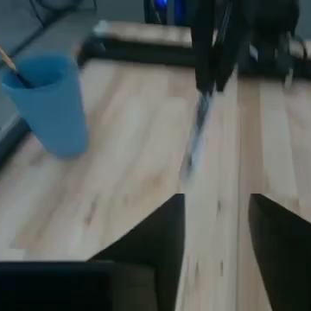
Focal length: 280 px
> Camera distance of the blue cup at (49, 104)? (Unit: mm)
316 millimetres
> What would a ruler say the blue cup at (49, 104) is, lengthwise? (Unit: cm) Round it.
13 centimetres
